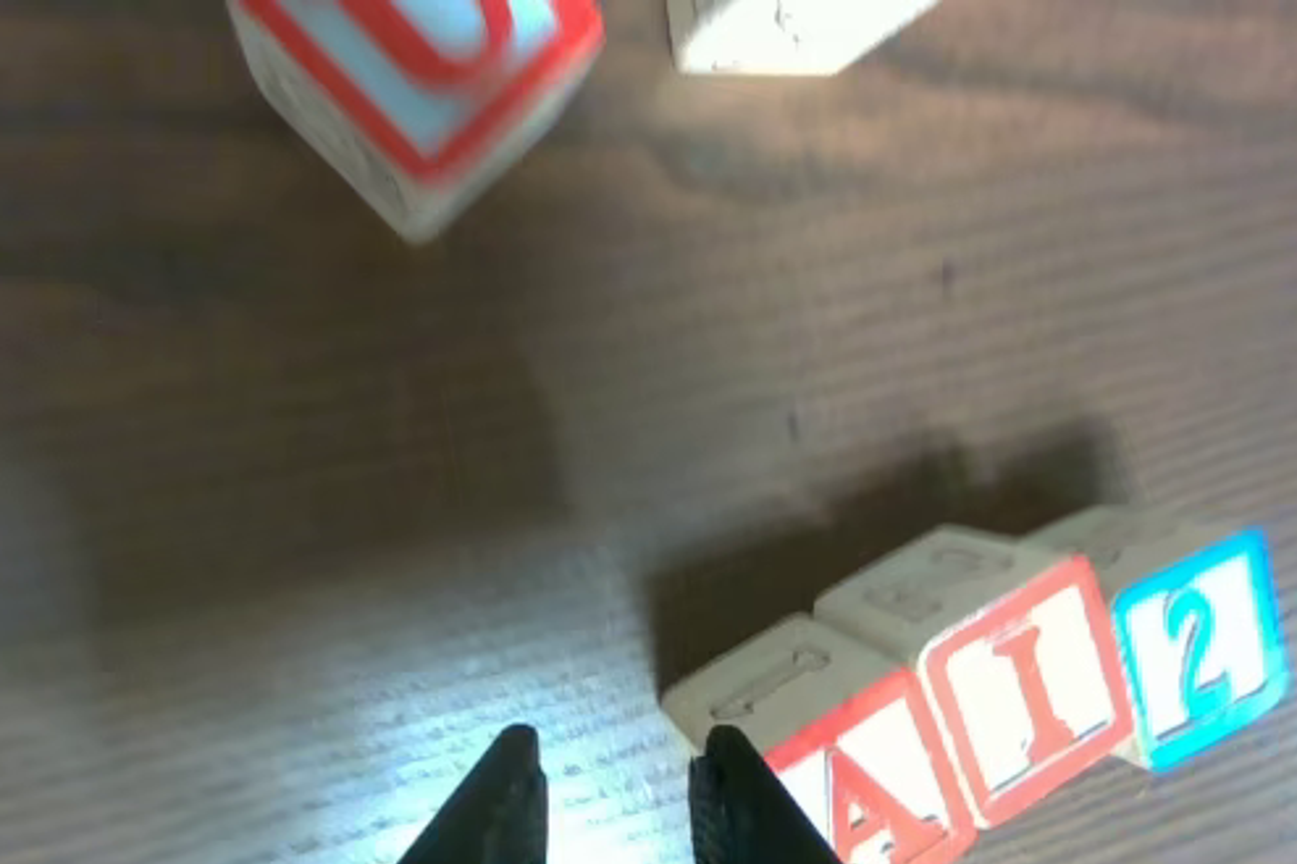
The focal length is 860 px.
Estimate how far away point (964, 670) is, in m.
0.117
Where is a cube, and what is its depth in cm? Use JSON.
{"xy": [1180, 568], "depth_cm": 12.6}
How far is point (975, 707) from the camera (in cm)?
11.8
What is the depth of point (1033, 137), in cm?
14.8
